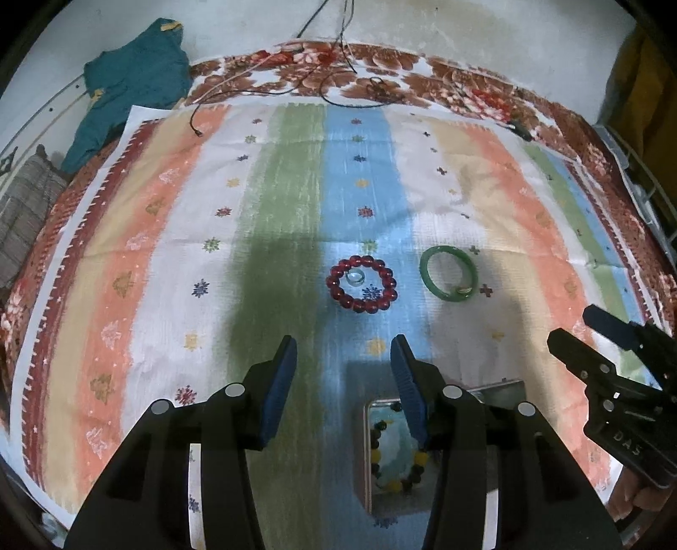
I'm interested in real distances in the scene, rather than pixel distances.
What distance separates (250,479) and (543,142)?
1003 millimetres

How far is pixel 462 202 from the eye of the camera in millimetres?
348

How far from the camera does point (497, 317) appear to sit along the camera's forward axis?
0.26m

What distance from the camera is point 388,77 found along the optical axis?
55.3 cm

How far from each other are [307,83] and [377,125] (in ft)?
0.86

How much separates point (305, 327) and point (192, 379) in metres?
0.13

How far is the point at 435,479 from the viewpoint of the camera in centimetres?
17.9

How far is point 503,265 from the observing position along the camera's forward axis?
0.980ft

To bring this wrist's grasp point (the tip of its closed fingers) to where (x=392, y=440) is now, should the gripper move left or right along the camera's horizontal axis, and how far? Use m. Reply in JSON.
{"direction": "right", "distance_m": 0.045}

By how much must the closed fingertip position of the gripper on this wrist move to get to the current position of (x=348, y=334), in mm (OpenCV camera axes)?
(5, 19, 117)

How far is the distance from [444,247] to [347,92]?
0.48 metres

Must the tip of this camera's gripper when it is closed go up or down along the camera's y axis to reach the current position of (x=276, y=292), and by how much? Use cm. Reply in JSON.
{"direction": "up", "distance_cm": 2.1}

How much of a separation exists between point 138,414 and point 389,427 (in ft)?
0.83

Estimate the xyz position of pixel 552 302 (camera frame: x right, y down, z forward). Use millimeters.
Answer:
(297, 33, 280)

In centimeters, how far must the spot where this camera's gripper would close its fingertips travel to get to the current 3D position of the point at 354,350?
11.5

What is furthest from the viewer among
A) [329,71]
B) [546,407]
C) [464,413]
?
[329,71]

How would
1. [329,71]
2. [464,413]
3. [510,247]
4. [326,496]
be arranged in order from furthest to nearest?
[329,71]
[510,247]
[326,496]
[464,413]

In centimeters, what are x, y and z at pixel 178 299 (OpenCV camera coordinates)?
(-18.0, 2.2, 24.3)

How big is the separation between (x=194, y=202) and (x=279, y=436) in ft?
1.03

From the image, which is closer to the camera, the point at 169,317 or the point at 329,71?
the point at 169,317

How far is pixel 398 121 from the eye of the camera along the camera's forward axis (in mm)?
455

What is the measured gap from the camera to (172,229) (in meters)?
0.29

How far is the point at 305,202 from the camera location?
32.5 cm

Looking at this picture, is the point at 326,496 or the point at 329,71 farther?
the point at 329,71

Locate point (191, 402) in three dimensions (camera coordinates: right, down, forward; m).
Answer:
(-0.142, 0.116, 0.194)

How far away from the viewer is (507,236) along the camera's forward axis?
0.32 metres

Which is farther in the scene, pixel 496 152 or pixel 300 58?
pixel 300 58
